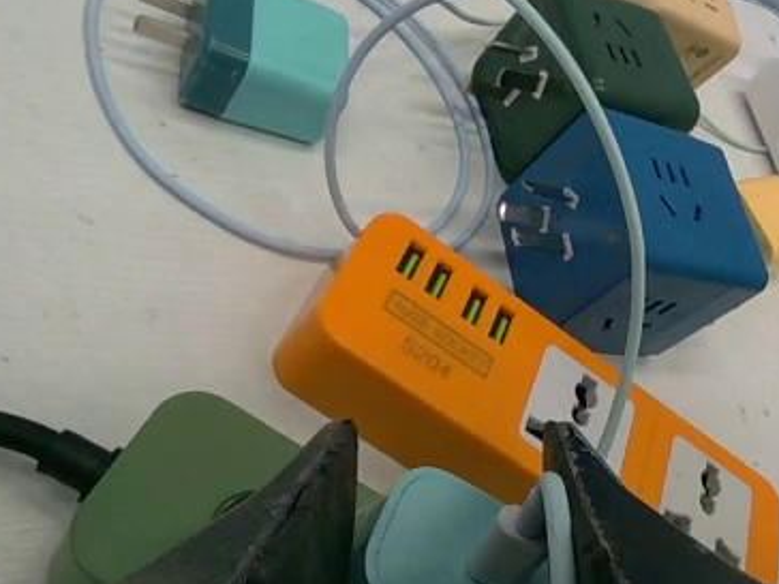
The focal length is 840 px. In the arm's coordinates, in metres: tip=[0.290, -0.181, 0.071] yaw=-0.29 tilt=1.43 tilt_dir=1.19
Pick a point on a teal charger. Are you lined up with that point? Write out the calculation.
Teal charger: pixel (266, 50)
Where the gripper would land if lowered vertically: (305, 545)
Offset right in the image ≈ -0.037 m
Offset up in the image ≈ 0.128 m
Image right, in the arm's axes = (cos(yaw), sin(yaw)) = (cos(-0.29), sin(-0.29)) = (0.958, -0.286)
Image up, in the arm's axes = (-sin(yaw), cos(yaw)) = (0.286, 0.958)
Move = offset right × image right + offset up × image up = -0.037 × (0.958, -0.286) + 0.128 × (0.286, 0.958) = (0.001, 0.133) m
Goal = tip + move = (0.290, -0.181) + (0.001, 0.133) = (0.291, -0.048) m
Distance to move = √(0.001² + 0.133²) = 0.133 m
Lined up (within 0.02 m)? 0.133 ≥ 0.02, so no
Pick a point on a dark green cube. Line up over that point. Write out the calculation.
Dark green cube: pixel (619, 41)
Where the gripper would land if lowered vertically: (305, 545)
Offset right in the image ≈ 0.073 m
Offset up in the image ≈ 0.172 m
Image right, in the arm's axes = (cos(yaw), sin(yaw)) = (cos(-0.29), sin(-0.29)) = (0.958, -0.286)
Image up, in the arm's axes = (-sin(yaw), cos(yaw)) = (0.286, 0.958)
Move = offset right × image right + offset up × image up = 0.073 × (0.958, -0.286) + 0.172 × (0.286, 0.958) = (0.119, 0.144) m
Goal = tip + move = (0.290, -0.181) + (0.119, 0.144) = (0.409, -0.037) m
Distance to move = √(0.119² + 0.144²) = 0.187 m
Lined up before the move (within 0.02 m)? 0.187 ≥ 0.02, so no
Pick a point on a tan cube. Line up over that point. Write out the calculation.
Tan cube: pixel (694, 9)
Where the gripper would land if lowered vertically: (305, 545)
Offset right in the image ≈ 0.119 m
Offset up in the image ≈ 0.223 m
Image right, in the arm's axes = (cos(yaw), sin(yaw)) = (cos(-0.29), sin(-0.29)) = (0.958, -0.286)
Image up, in the arm's axes = (-sin(yaw), cos(yaw)) = (0.286, 0.958)
Move = offset right × image right + offset up × image up = 0.119 × (0.958, -0.286) + 0.223 × (0.286, 0.958) = (0.178, 0.180) m
Goal = tip + move = (0.290, -0.181) + (0.178, 0.180) = (0.468, -0.001) m
Distance to move = √(0.178² + 0.180²) = 0.253 m
Lined up before the move (within 0.02 m)? 0.253 ≥ 0.02, so no
